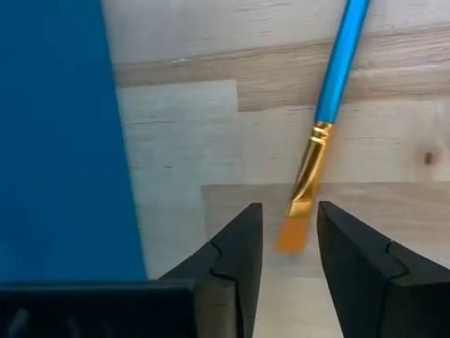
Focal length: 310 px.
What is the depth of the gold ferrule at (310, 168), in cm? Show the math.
True size ~ 4.0 cm
Endpoints: (298, 215), (323, 122)
Size in the image = sqrt((323 - 298)**2 + (215 - 122)**2) = 96 px
Distance = focal length * true size / size in the image = 310 * 4.0 / 96 = 12.9 cm
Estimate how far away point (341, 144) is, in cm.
12.5
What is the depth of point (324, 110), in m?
0.117
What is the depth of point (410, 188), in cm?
12.4
